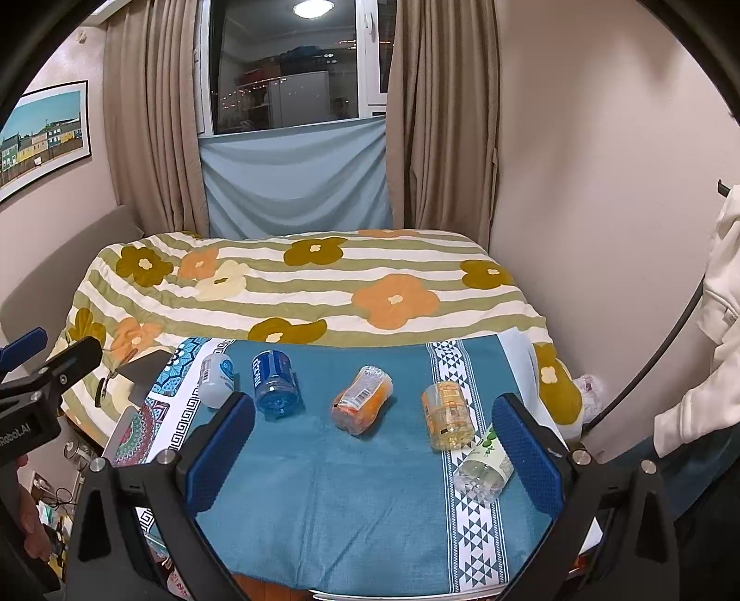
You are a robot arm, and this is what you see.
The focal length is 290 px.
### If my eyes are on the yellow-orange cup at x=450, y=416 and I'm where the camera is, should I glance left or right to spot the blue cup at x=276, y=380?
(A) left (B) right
A

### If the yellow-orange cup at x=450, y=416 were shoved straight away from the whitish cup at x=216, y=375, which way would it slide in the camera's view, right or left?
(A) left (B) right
B

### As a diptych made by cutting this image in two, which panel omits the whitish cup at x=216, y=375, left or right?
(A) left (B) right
B

